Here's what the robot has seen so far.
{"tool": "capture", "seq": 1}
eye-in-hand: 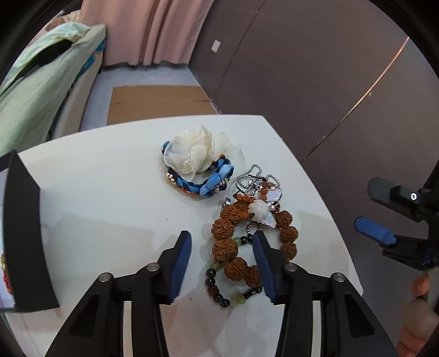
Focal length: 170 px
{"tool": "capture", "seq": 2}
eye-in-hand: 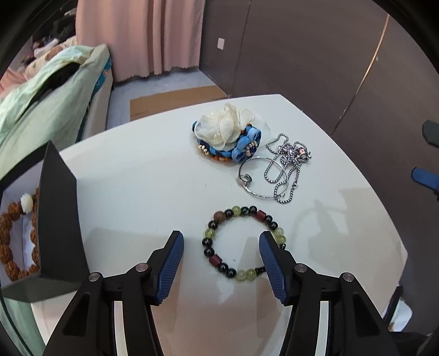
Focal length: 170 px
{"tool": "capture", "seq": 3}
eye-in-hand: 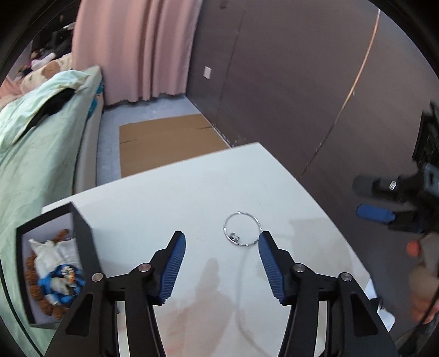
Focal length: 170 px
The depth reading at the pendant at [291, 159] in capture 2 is eighteen centimetres.
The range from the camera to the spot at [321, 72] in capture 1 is forty-one centimetres.
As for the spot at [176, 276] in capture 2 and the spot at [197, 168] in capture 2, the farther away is the spot at [197, 168] in capture 2.
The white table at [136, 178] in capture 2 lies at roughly fifteen centimetres from the camera.
